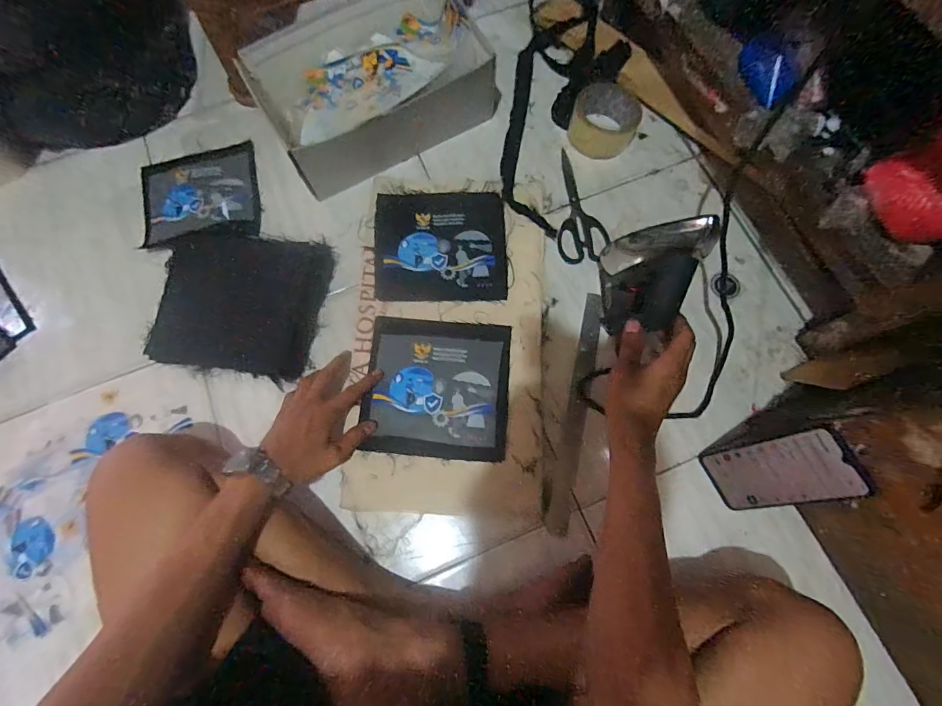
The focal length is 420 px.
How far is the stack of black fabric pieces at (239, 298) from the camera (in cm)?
57.1
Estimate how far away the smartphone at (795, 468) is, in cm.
45.5
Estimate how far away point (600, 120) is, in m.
0.623
